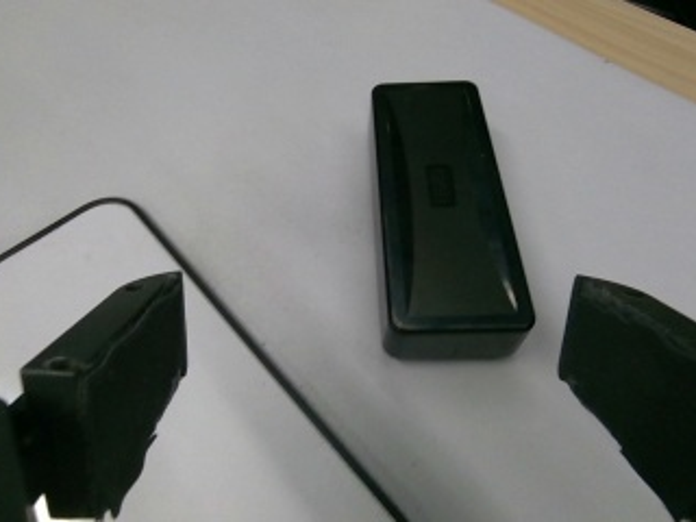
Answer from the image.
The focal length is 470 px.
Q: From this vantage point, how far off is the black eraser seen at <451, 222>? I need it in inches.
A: The black eraser seen at <451, 222> sits about 7.0 in away.
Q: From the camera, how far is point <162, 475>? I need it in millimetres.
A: Roughly 154 mm from the viewpoint.
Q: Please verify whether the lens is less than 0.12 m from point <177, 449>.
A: no
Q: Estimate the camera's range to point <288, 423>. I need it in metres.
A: Around 0.163 m.
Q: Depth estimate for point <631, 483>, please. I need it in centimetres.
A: 15.7 cm from the camera.
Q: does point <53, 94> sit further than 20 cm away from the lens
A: yes
